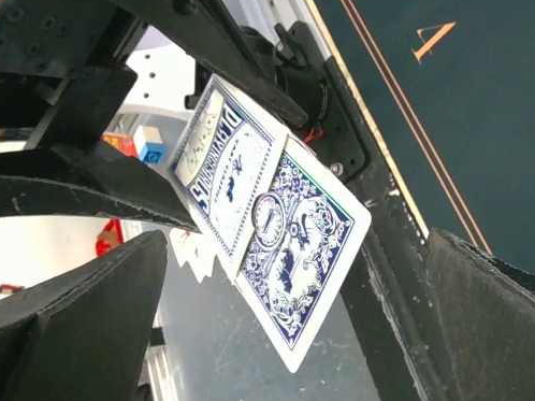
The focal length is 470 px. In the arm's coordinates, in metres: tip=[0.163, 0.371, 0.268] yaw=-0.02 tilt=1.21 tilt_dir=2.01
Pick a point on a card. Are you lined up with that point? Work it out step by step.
Card: at (313, 219)
Going straight down, the gripper lands at: (307, 263)
Error right in the image ≈ 0.004 m
Error up in the image ≈ 0.014 m
Image right, in the arm's axes = (cos(yaw), sin(yaw)) = (cos(-0.02), sin(-0.02)) = (1.000, -0.020)
Image up, in the arm's axes = (-sin(yaw), cos(yaw)) = (0.020, 1.000)
Move = error right × image right + error up × image up = 0.004 × (1.000, -0.020) + 0.014 × (0.020, 1.000) = (0.004, 0.014) m
Goal = tip + move = (0.163, 0.371) + (0.004, 0.014) = (0.167, 0.385) m
Length of the move = √(0.004² + 0.014²) = 0.015 m
Lined up (within 0.02 m)? 0.015 < 0.02, so yes
